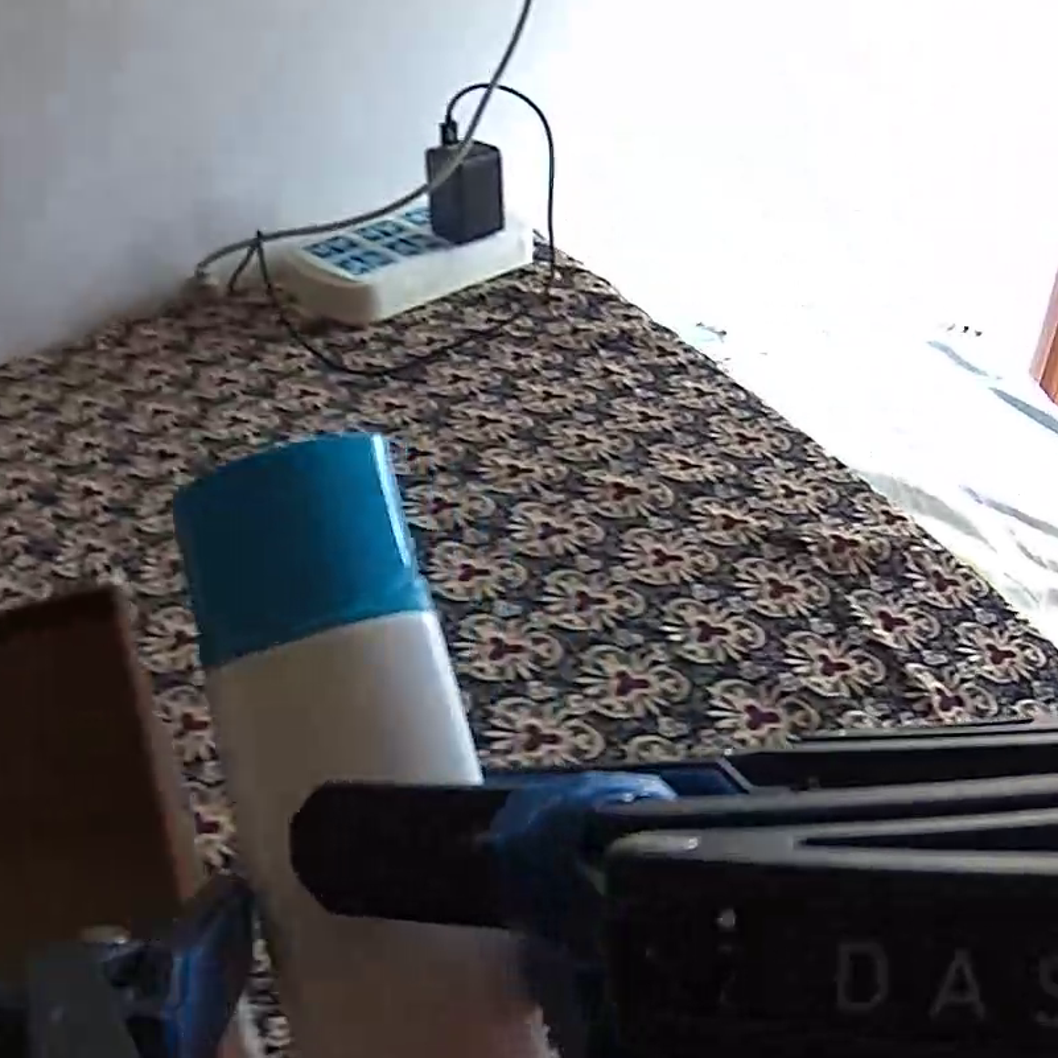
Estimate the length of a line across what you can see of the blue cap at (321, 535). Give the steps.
Actual size ≈ 3.0 cm
Endpoints: (187, 572), (404, 514)
Apparent size = √((404 - 187)² + (572 - 514)²) = 225 px
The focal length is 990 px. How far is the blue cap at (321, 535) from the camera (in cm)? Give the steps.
Depth = focal length × actual size / apparent size = 990 × 3.0 / 225 = 13.2 cm
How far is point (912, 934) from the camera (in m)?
0.062
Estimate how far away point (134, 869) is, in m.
0.332
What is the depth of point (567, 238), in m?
0.751
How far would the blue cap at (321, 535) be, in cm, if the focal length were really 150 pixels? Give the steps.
Depth = focal length × actual size / apparent size = 150 × 3.0 / 225 = 2.0 cm
